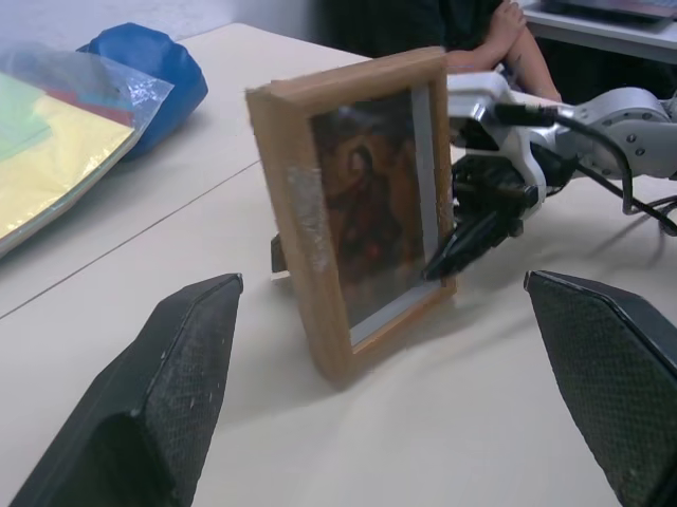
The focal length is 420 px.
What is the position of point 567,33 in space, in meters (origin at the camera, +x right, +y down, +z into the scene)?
(0.498, -0.484, 0.895)

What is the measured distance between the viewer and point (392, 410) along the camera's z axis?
24.3 cm

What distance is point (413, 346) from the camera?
0.905 feet

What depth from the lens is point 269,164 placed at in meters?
0.20

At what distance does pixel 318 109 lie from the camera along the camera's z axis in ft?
0.63

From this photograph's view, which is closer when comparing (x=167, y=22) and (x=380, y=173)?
(x=380, y=173)

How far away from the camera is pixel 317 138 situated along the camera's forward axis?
199 millimetres

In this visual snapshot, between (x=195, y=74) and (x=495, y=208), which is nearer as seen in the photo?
(x=495, y=208)

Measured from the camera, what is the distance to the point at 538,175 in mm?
274

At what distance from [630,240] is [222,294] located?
39.1cm

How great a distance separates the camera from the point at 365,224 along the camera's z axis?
0.24m

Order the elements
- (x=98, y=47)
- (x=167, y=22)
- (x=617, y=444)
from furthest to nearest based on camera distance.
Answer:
(x=167, y=22) > (x=98, y=47) > (x=617, y=444)

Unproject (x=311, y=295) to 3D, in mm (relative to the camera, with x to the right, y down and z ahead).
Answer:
(-14, 22, 226)

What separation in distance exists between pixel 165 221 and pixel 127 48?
7.97 inches

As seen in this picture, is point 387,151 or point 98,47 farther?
point 98,47

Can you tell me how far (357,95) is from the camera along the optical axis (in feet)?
0.66

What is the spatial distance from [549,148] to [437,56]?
12.1 cm

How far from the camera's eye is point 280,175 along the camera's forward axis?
0.20 m

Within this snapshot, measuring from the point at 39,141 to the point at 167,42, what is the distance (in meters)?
0.17

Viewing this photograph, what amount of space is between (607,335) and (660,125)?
0.952 ft

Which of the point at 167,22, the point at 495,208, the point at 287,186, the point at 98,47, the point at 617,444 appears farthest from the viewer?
the point at 167,22

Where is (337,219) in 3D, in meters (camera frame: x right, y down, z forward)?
(0.000, -0.019, 0.225)

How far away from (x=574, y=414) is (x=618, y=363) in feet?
0.06
